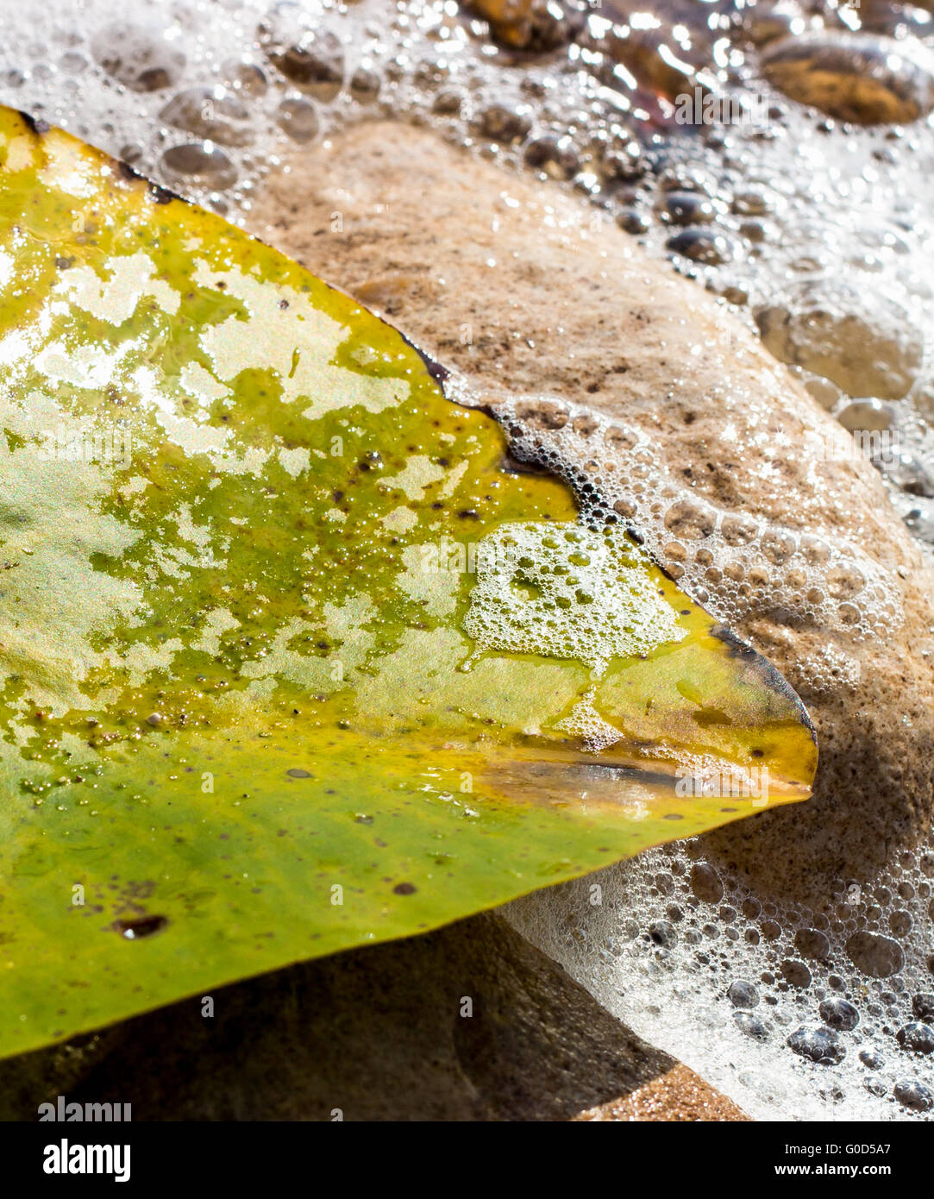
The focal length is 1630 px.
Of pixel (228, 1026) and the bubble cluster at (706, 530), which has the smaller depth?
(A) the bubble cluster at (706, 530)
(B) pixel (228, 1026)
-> B
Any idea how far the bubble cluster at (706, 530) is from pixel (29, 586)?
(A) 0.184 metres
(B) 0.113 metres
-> B
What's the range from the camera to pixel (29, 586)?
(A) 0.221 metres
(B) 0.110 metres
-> A
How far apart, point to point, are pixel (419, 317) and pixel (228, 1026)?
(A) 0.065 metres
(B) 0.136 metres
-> B
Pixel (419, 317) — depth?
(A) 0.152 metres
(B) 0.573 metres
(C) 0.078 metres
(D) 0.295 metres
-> D
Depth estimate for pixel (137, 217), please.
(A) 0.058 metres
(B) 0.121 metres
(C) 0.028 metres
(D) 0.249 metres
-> D
